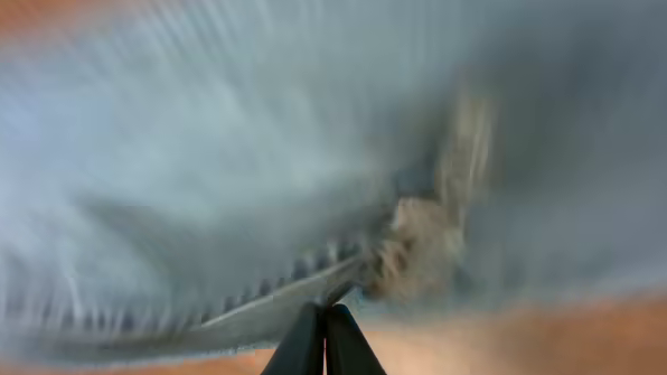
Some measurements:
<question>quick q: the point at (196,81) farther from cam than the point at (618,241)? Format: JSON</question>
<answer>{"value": true}</answer>
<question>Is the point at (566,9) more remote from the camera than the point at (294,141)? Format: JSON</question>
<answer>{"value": false}</answer>
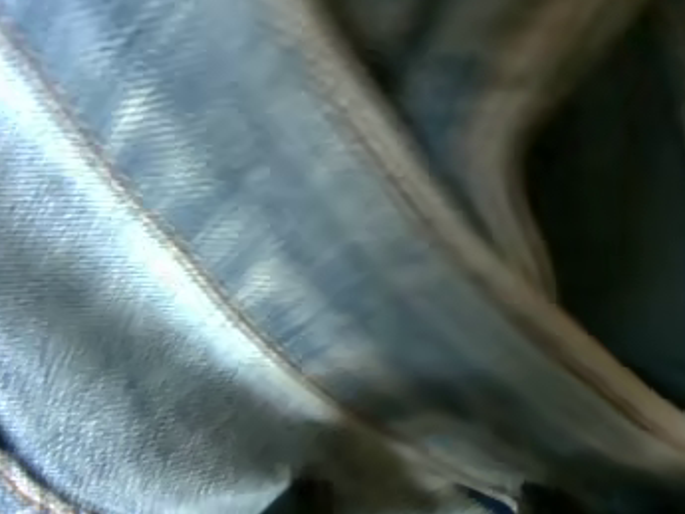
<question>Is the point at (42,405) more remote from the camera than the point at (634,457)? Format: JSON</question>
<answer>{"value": true}</answer>
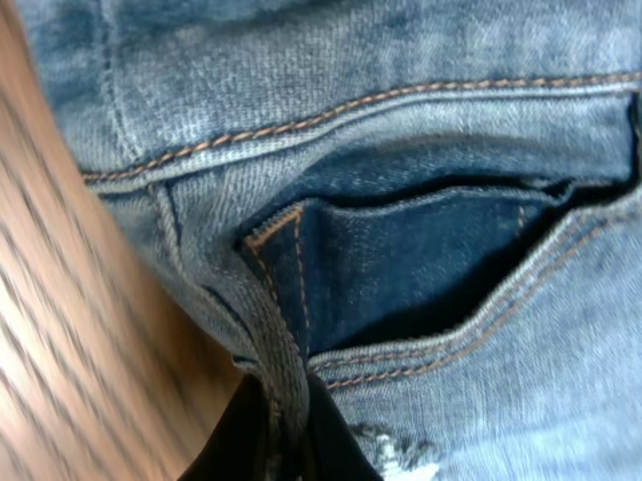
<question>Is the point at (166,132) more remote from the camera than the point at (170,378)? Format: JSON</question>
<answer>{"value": false}</answer>
